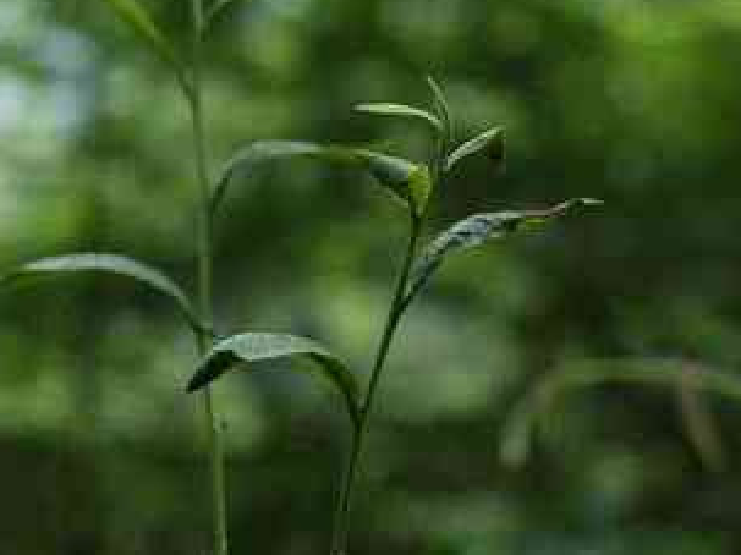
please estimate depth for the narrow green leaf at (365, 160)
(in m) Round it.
~0.37 m
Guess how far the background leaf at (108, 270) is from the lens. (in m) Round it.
~0.40 m
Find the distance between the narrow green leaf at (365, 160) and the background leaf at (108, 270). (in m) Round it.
~0.06 m
